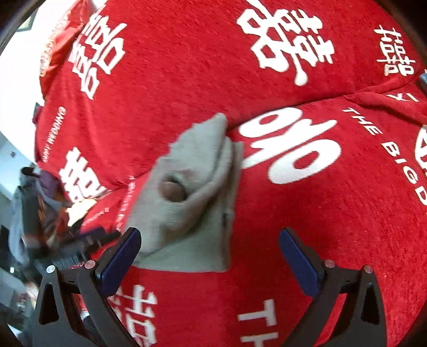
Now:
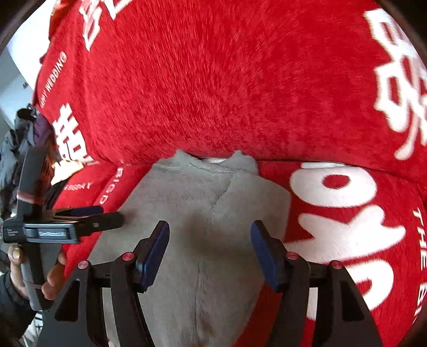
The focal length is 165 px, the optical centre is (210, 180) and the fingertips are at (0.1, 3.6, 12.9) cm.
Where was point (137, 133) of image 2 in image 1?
[141, 143]
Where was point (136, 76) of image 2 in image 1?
[135, 105]
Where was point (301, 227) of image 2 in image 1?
[254, 147]
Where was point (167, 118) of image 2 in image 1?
[159, 124]
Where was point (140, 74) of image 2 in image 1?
[137, 104]
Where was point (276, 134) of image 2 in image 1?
[219, 109]
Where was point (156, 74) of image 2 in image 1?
[147, 101]
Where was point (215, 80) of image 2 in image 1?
[179, 94]
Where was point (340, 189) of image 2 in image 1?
[273, 121]
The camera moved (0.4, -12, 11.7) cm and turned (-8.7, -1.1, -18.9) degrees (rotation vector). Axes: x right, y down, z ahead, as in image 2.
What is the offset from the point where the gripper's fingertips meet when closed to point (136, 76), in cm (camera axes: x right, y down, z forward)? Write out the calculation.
Match in image 1: (135, 105)
Lens distortion: too large to triangulate
Estimated depth ~ 16.6 cm
Right of the camera ~ -9.6 cm
Down from the camera ~ -13.4 cm
From the fingertips = (right, down, depth) - fingertips = (-9.6, -13.4, 16.6) - (0.1, 3.6, 12.9) = (-9.7, -17.0, 3.7) cm
Between the fingers? no
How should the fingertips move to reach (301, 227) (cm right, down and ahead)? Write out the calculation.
Match in image 1: (254, 147)
Lens distortion: too large to triangulate
Estimated depth ~ 13.6 cm
Right of the camera ~ 8.7 cm
Down from the camera ~ 4.5 cm
From the fingertips = (right, down, depth) - fingertips = (8.7, 4.5, 13.6) - (0.1, 3.6, 12.9) = (8.6, 0.9, 0.7) cm
Between the fingers? no
